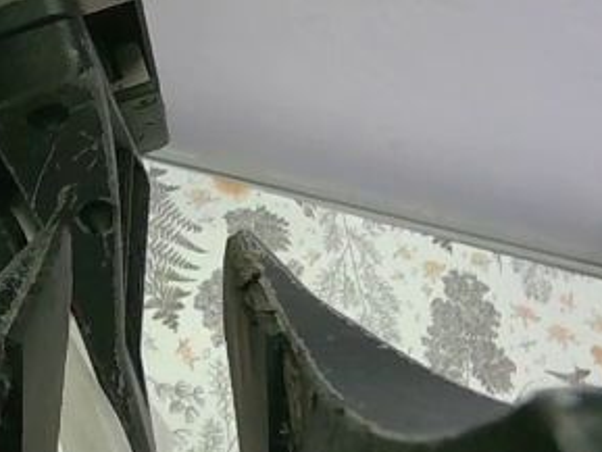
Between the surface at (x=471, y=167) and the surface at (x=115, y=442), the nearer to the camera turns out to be the surface at (x=115, y=442).
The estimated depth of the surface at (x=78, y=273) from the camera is 17.0 centimetres.
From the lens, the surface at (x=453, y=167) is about 83.2 centimetres away.
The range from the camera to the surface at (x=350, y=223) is 77.7 centimetres.
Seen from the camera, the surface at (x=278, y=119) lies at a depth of 76.4 centimetres.
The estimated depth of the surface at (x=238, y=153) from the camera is 80.0 centimetres.
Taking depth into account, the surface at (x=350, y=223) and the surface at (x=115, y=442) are 58.9 centimetres apart.
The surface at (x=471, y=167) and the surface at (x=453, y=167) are 1.8 centimetres apart.
